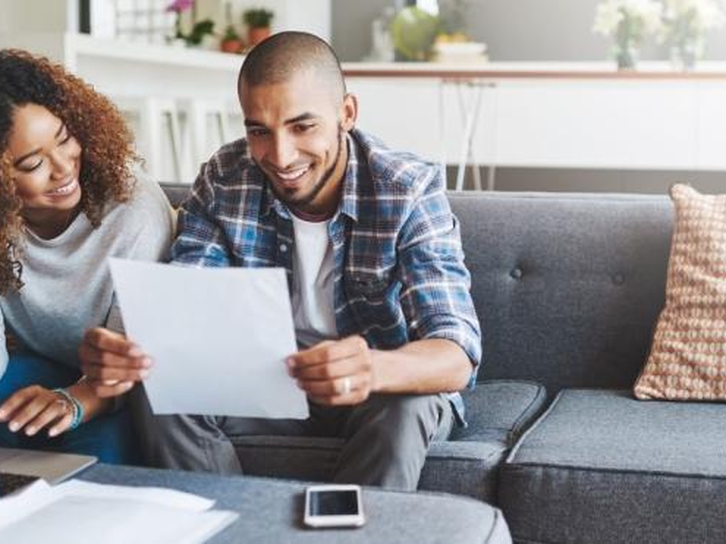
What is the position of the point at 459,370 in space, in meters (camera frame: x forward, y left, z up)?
(1.74, -0.14, -0.14)

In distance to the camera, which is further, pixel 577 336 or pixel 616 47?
pixel 616 47

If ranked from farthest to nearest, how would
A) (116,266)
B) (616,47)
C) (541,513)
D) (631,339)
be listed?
(616,47) → (631,339) → (541,513) → (116,266)

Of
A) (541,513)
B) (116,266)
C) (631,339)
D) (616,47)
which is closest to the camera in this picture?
(116,266)

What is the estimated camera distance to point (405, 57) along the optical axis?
6.56 m

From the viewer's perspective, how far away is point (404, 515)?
1.33m

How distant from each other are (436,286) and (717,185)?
4.65m

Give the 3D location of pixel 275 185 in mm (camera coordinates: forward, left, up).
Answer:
(1941, 143, 141)

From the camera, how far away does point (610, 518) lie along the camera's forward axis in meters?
1.75

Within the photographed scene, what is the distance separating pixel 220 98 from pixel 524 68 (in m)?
1.59

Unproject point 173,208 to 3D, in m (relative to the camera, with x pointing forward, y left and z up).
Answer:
(2.31, 0.37, 0.12)

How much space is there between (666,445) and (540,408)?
377 millimetres

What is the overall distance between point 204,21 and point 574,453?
4.44 metres

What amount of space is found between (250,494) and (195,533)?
0.16 m

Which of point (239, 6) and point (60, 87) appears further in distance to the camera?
point (239, 6)

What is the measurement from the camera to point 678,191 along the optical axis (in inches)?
89.1

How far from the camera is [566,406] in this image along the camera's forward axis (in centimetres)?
212

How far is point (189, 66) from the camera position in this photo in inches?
217

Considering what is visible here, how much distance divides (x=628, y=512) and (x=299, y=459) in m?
0.51

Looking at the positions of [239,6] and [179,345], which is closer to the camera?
[179,345]

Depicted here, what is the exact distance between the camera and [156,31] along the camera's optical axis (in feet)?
18.9

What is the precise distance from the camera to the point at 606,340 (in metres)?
2.30

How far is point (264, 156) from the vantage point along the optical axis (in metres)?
1.82
